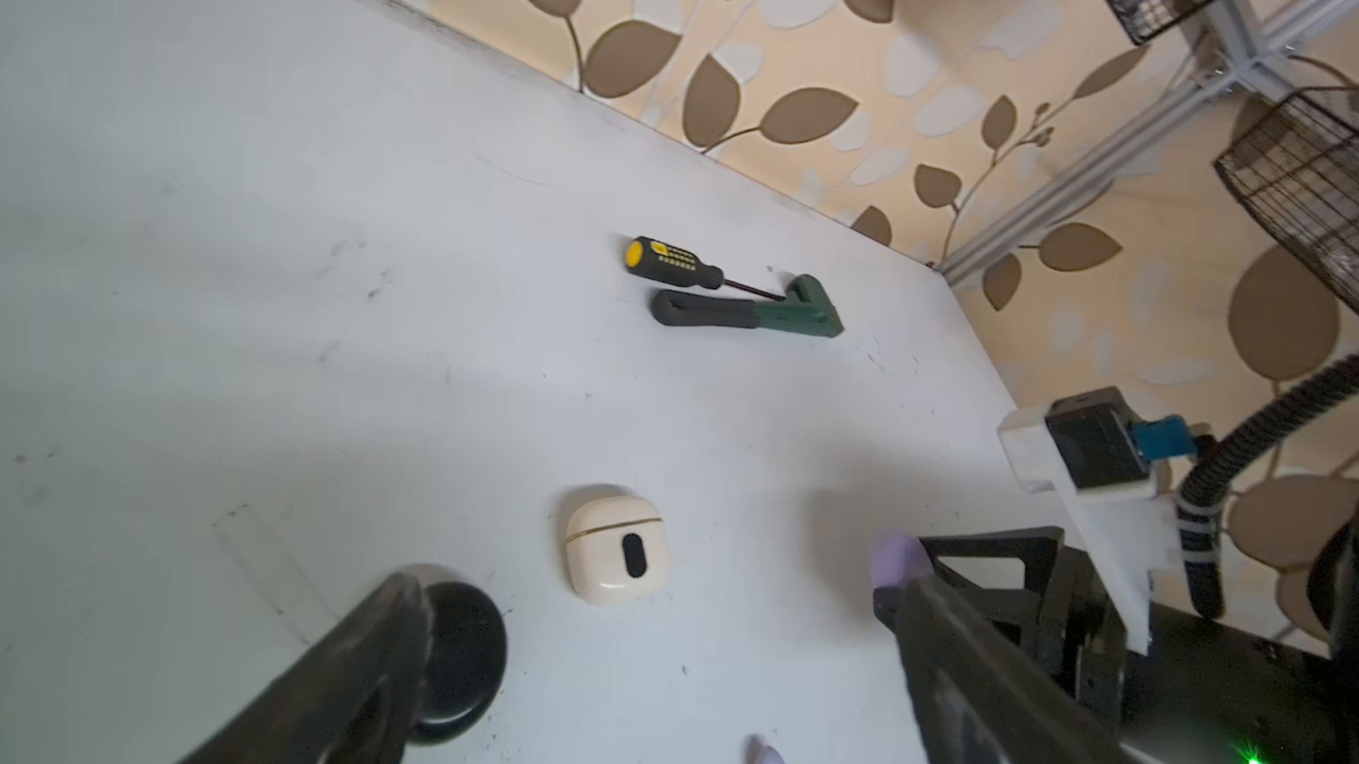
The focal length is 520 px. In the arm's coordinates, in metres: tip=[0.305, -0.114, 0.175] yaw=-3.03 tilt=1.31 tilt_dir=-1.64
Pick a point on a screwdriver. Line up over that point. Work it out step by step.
Screwdriver: at (663, 262)
Going straight down, the gripper lands at: (423, 737)
Gap right in the image: about 0.085 m
Gap up in the image: about 0.268 m
Image right, in the arm's axes = (cos(yaw), sin(yaw)) = (cos(-3.03), sin(-3.03)) = (-0.994, -0.111)
Image up, in the arm's axes = (-sin(yaw), cos(yaw)) = (0.111, -0.994)
Move = gap right * image right + gap up * image up = 0.085 * (-0.994, -0.111) + 0.268 * (0.111, -0.994) = (-0.055, -0.276) m
Target = tip + move = (0.305, -0.114) + (-0.055, -0.276) = (0.250, -0.390) m
Length of the move = sqrt((-0.055)^2 + (-0.276)^2) = 0.281 m
Lined up to begin with (within 0.02 m)? 0.281 >= 0.02, so no
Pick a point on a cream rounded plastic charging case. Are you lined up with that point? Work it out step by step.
Cream rounded plastic charging case: at (616, 548)
Going straight down, the gripper lands at: (423, 737)
Gap right in the image: about 0.066 m
Gap up in the image: about 0.071 m
Image right, in the arm's axes = (cos(yaw), sin(yaw)) = (cos(-3.03), sin(-3.03)) = (-0.994, -0.111)
Image up, in the arm's axes = (-sin(yaw), cos(yaw)) = (0.111, -0.994)
Move = gap right * image right + gap up * image up = 0.066 * (-0.994, -0.111) + 0.071 * (0.111, -0.994) = (-0.058, -0.078) m
Target = tip + move = (0.305, -0.114) + (-0.058, -0.078) = (0.247, -0.192) m
Length of the move = sqrt((-0.058)^2 + (-0.078)^2) = 0.097 m
Lined up (within 0.02 m)? 0.097 >= 0.02, so no
